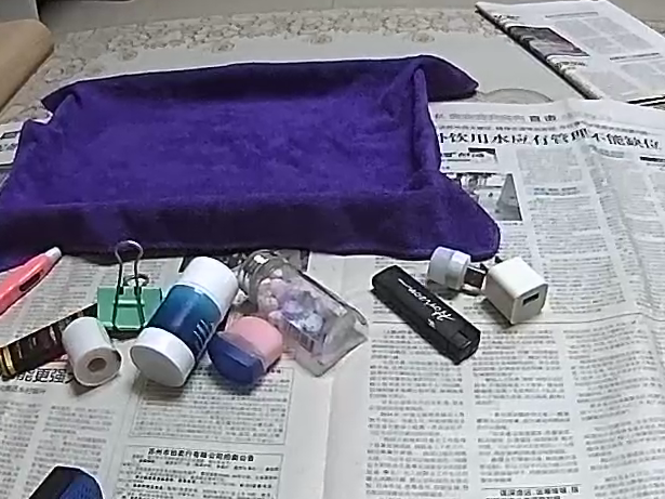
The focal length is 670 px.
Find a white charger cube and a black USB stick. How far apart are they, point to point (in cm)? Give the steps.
White charger cube: at (515, 286), depth ≈ 38.7 cm
Black USB stick: at (430, 315), depth ≈ 39.0 cm
Offset across the image ≈ 5.2 cm
Depth offset = 39.0 - 38.7 = 0.3 cm
Distance = sqrt(offset across the image^2 + depth offset^2) = sqrt(5.2^2 + 0.3^2) = 5.2 cm
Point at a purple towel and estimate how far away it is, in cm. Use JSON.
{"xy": [322, 154], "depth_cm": 52.1}
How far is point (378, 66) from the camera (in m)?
0.574
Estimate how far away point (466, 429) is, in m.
0.346
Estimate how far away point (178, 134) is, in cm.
55.1
